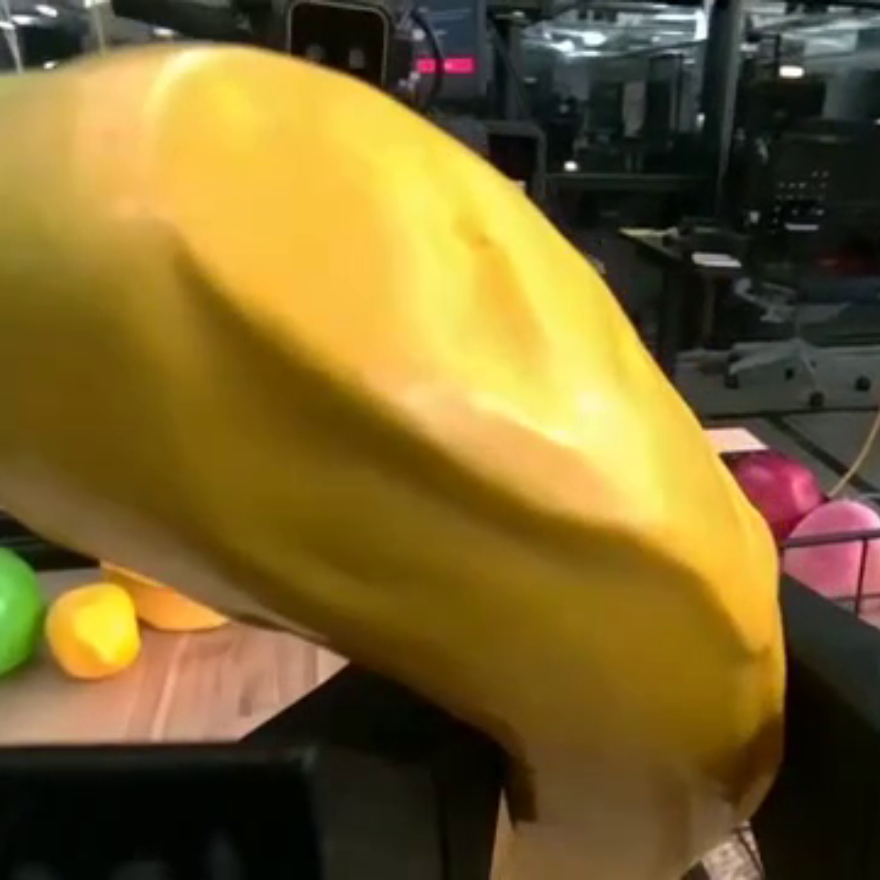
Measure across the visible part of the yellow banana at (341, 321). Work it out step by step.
True size ≈ 4.4 cm
Opposite edges: (171, 583), (457, 144)
Size in pixels = √((457 − 171)² + (583 − 144)²) = 524 px
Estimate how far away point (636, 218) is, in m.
3.689
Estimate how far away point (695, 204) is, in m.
3.691
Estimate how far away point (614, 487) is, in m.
0.062
